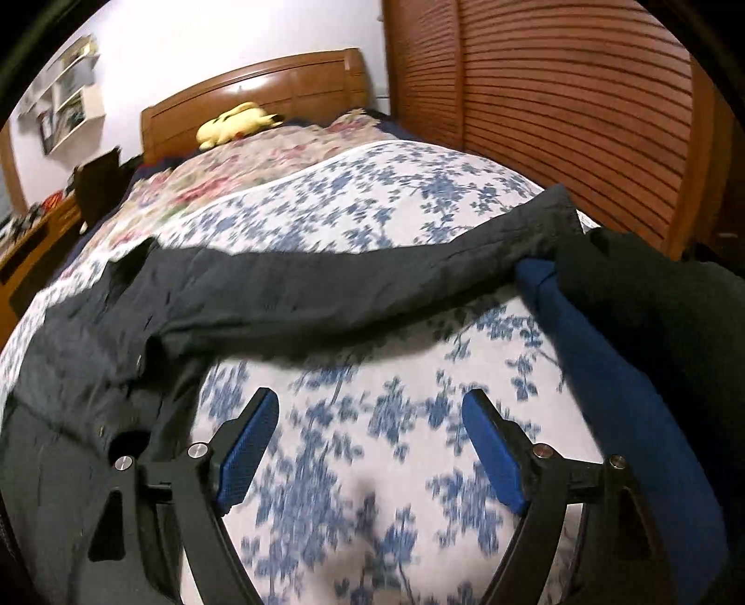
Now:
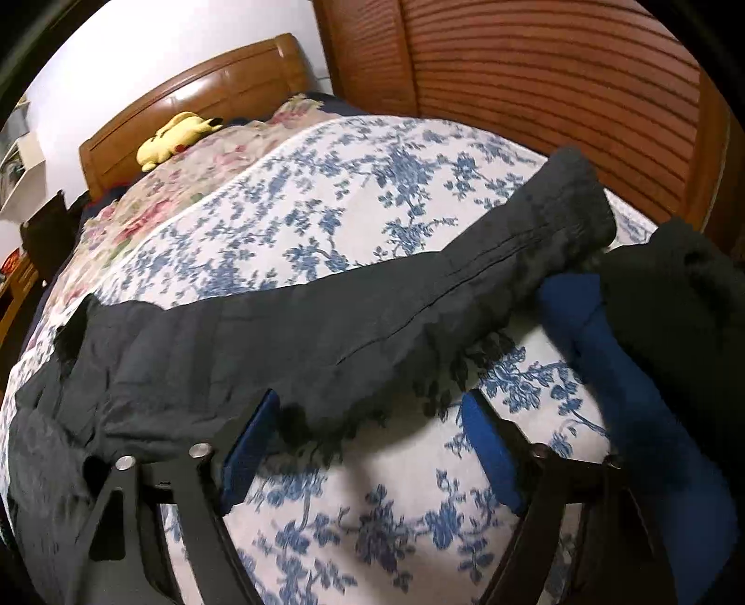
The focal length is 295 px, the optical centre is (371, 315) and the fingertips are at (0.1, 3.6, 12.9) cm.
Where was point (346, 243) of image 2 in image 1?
[393, 231]
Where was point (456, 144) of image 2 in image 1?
[485, 176]
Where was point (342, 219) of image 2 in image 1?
[392, 215]
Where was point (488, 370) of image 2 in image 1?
[479, 316]
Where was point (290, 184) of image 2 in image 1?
[351, 185]
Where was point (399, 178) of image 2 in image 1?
[438, 194]
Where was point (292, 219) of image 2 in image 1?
[351, 210]
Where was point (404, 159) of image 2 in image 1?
[444, 181]
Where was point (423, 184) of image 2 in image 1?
[455, 201]
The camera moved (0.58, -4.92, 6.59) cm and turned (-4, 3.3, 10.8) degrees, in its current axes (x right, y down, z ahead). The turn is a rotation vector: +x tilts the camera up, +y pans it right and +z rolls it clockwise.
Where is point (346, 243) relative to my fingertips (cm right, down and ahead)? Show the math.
Match in image 1: (393, 231)
Lens distortion: too large to triangulate
Depth ≈ 20.4 cm
Right of the camera = (x − centre x) × depth ÷ focal length = (346 − 371) × 20.4 ÷ 295 = -1.7 cm
Down from the camera = (y − centre y) × depth ÷ focal length = (243 − 315) × 20.4 ÷ 295 = -5.0 cm
From the fingertips = (right, down, depth) − fingertips = (-1.7, -5.0, 20.4) − (0.1, 3.6, 12.9) = (-1.8, -8.6, 7.5) cm
Would closing now pinch that exact spot? no
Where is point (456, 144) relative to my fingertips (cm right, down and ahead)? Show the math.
Match in image 1: (485, 176)
Lens distortion: too large to triangulate
Depth ≈ 25.9 cm
Right of the camera ≈ 8.8 cm
Down from the camera ≈ -17.8 cm
From the fingertips = (right, down, depth) − fingertips = (8.8, -17.8, 25.9) − (0.1, 3.6, 12.9) = (8.7, -21.4, 13.0) cm
Would closing now pinch that exact spot? no
